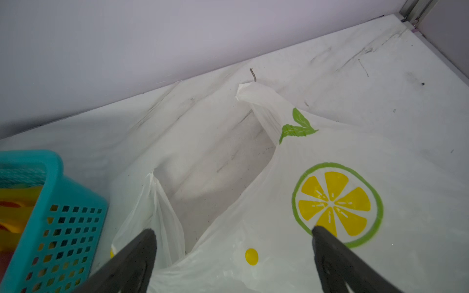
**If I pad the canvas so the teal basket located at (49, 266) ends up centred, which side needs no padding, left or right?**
Right.

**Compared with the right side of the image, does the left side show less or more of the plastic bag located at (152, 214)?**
More.

